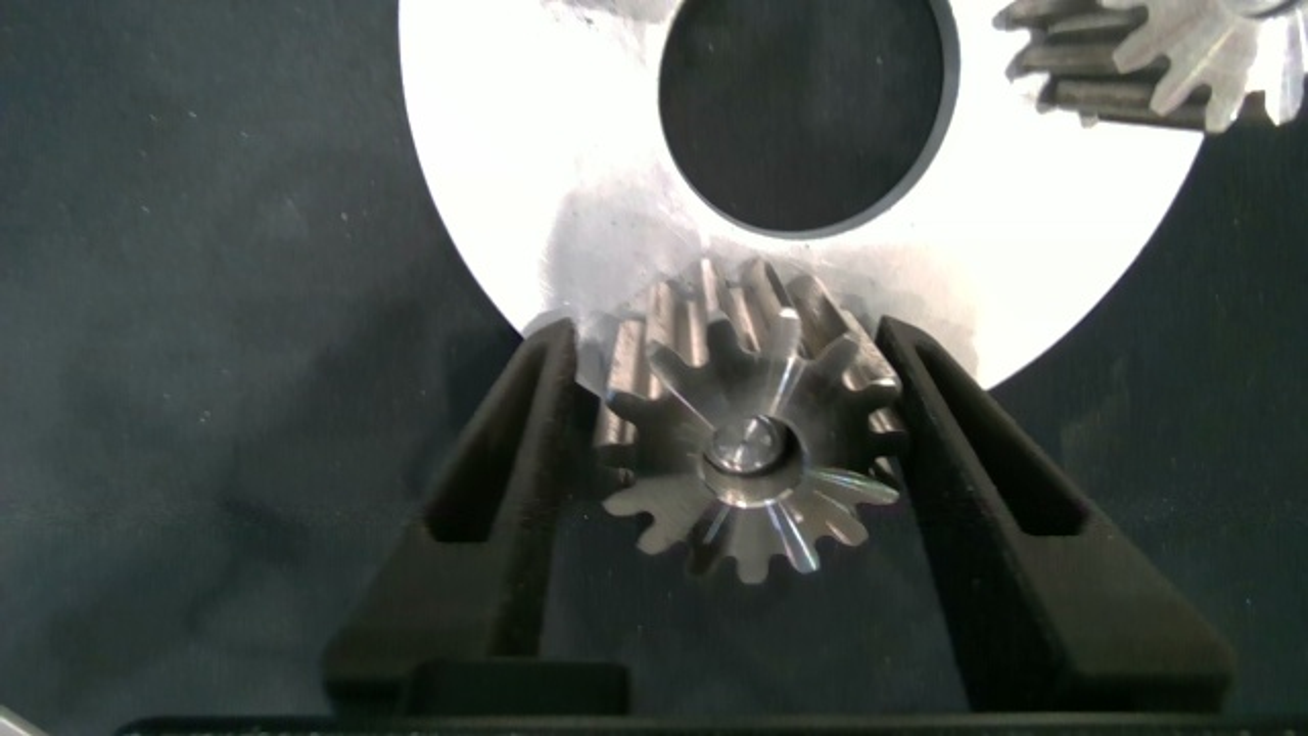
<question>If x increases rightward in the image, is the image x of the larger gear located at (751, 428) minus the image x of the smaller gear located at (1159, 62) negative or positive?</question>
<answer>negative</answer>
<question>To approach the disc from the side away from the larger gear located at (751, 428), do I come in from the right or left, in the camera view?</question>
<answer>right</answer>
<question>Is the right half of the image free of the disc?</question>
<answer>no</answer>
